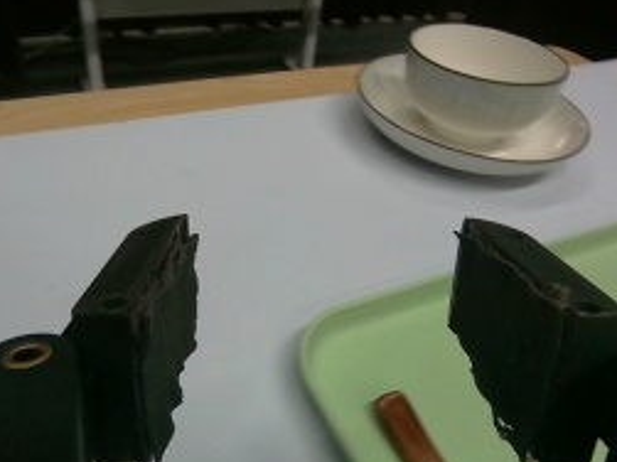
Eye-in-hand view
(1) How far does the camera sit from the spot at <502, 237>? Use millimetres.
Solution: about 97 mm
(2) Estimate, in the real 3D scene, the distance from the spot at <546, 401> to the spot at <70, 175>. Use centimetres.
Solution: about 32.6 cm
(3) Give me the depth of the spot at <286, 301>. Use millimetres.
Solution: about 280 mm
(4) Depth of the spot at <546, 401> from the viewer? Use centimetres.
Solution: about 7.9 cm
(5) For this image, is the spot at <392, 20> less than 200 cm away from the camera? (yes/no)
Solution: no
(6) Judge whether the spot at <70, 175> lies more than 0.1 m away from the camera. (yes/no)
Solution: yes
